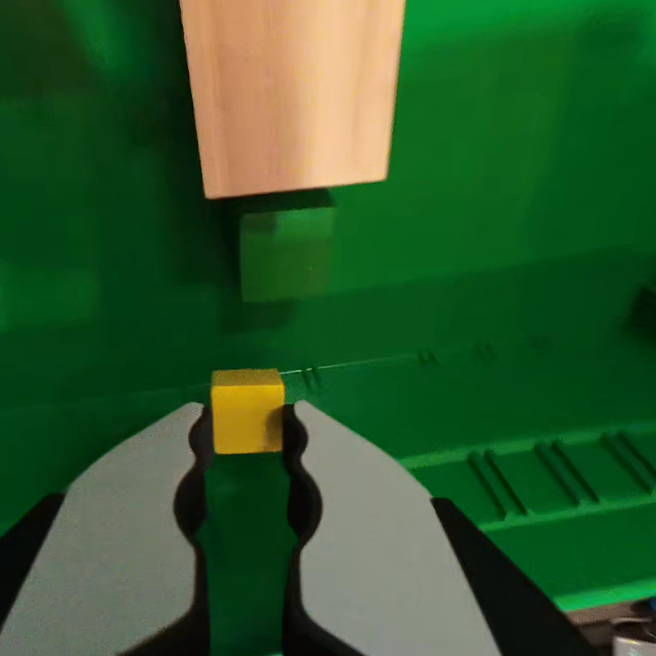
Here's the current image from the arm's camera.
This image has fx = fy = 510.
### The small yellow cube at 246,410 and the wooden block at 290,59: which one is nearer to the camera?
That's the wooden block.

### Point 151,648 and point 503,90: which one is nearer to the camera?
That's point 151,648.

### The green bin at 565,159 and point 143,220: which one is nearer to the camera?
That's point 143,220.

### Point 141,64 and point 204,94: which one is nearer to the camera?
That's point 204,94.

### Point 348,289 and point 157,37: which one is nearer to the camera?
That's point 157,37.

### What's the as-the-crow-flies distance from point 157,37 to the small yellow cube at 246,410? No need to be exact.
It comes to 0.09 m.

### Estimate how far the green bin at 565,159 lies from point 503,90 in the physical scene. No need to be exact.
Straight line: 0.03 m.

